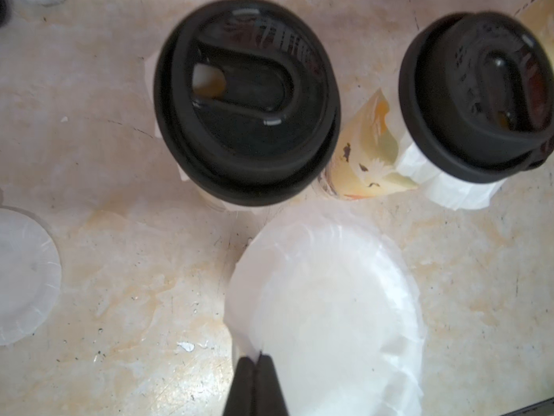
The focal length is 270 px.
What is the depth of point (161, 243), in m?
0.28
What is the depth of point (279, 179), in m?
0.12
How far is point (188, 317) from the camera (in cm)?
27.4
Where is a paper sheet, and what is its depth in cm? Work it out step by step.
Pixel: (325, 313)
Edge pixels: (229, 329), (424, 329)
Size in the image = 424 - 229 = 195 px
Actual size ~ 7.4 cm
Depth = focal length * actual size / size in the image = 270 * 7.4 / 195 = 10.2 cm
